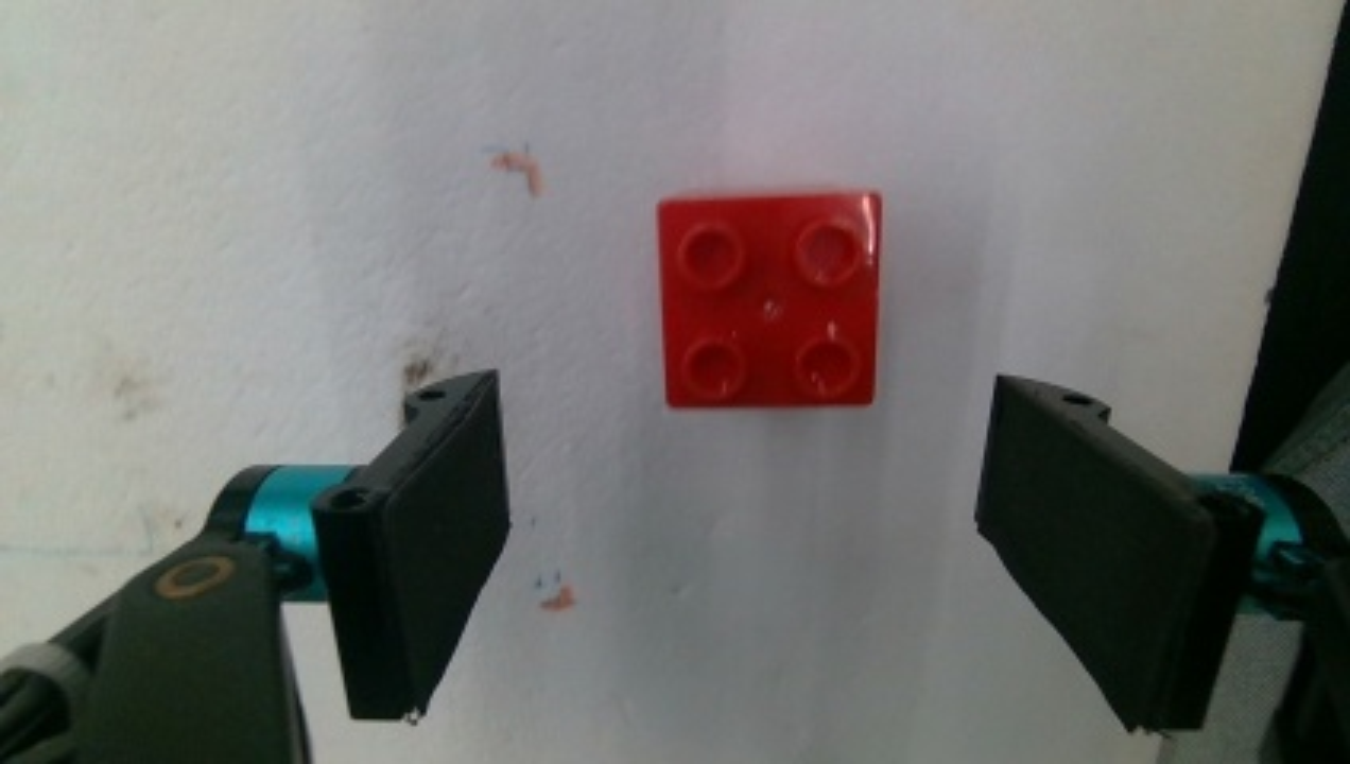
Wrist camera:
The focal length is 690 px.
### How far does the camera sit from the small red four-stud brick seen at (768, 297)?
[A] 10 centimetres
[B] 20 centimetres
A

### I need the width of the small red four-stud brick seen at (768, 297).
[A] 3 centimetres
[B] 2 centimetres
A

